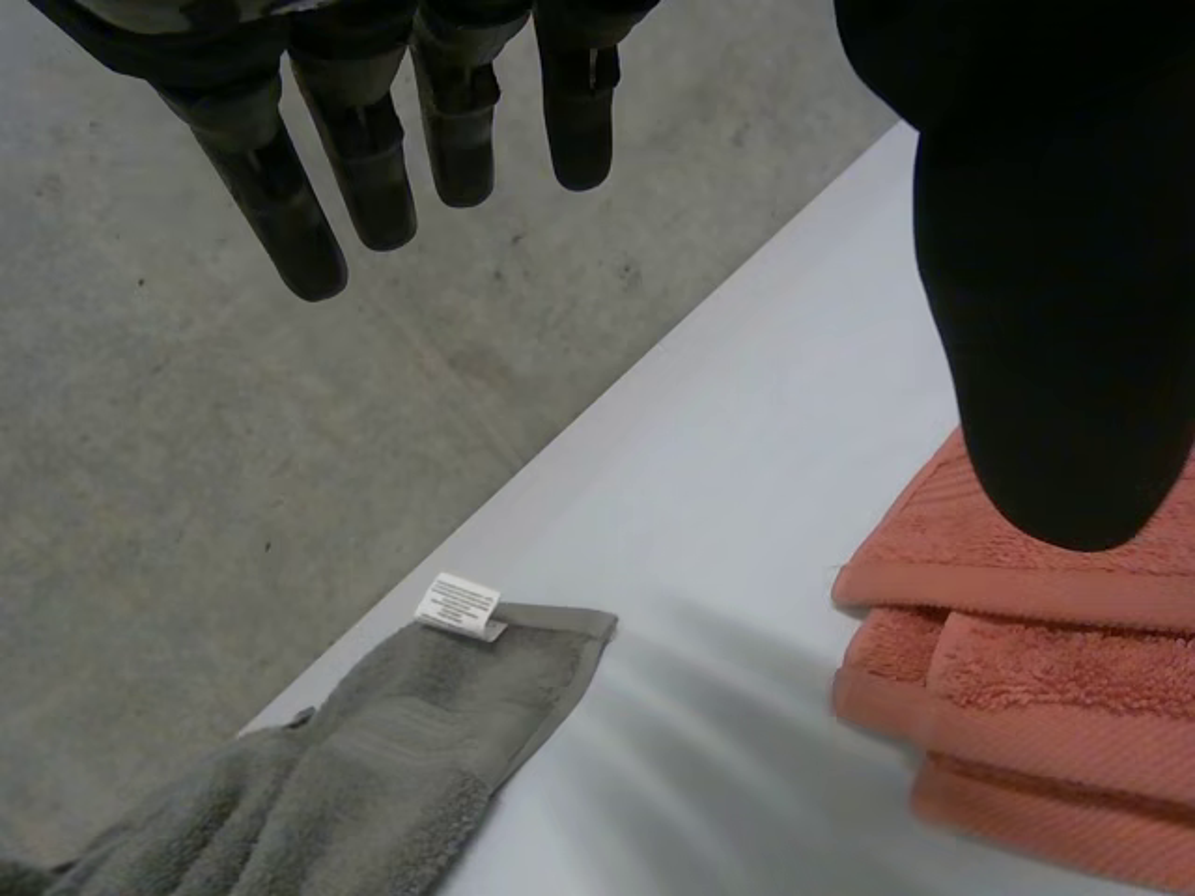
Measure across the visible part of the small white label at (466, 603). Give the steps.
Real size ≈ 2.4 cm
Opposite edges: (458, 631), (472, 583)
Apparent size = √((472 − 458)² + (631 − 583)²) = 50 px
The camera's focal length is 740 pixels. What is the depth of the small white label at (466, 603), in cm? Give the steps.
Depth = focal length × real size / apparent size = 740 × 2.4 / 50 = 35.5 cm
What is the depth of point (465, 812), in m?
0.28
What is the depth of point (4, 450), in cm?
53.2
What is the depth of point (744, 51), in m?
0.78
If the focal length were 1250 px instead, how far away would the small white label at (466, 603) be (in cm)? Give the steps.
Depth = focal length × real size / apparent size = 1250 × 2.4 / 50 = 60.0 cm
